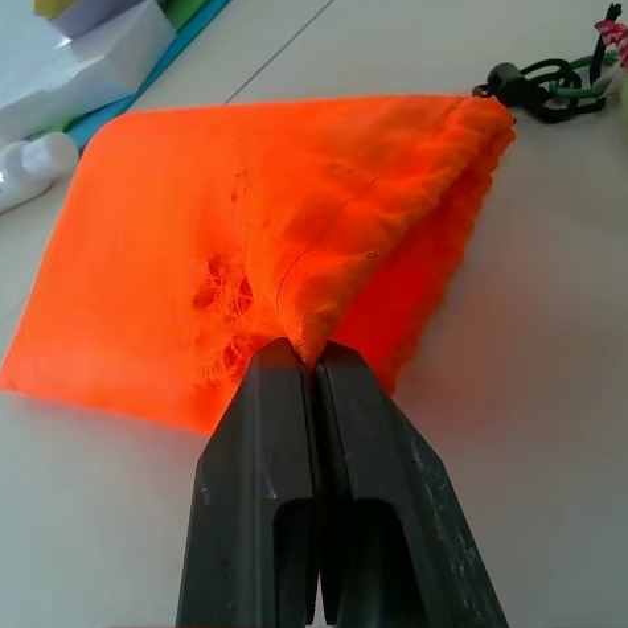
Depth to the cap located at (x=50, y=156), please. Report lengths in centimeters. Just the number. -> 35.4
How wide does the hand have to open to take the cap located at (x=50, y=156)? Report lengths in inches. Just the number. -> 1.0
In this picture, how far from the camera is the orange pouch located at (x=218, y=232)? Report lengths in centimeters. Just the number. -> 14.4
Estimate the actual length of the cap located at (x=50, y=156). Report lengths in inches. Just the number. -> 1.5
